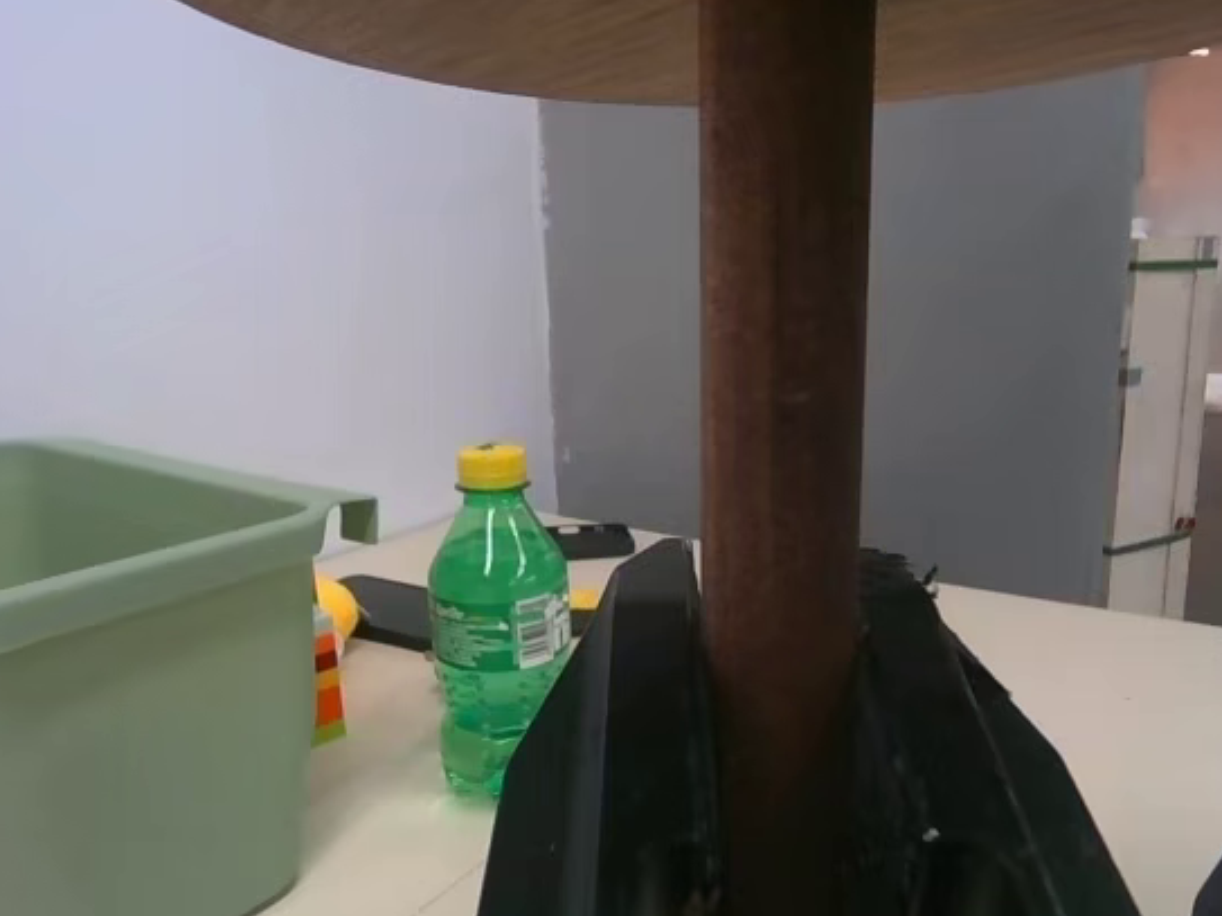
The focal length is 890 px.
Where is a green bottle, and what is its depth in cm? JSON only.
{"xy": [500, 620], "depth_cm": 37.2}
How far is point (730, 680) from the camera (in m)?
0.069
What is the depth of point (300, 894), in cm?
33.7
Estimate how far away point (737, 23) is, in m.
0.068
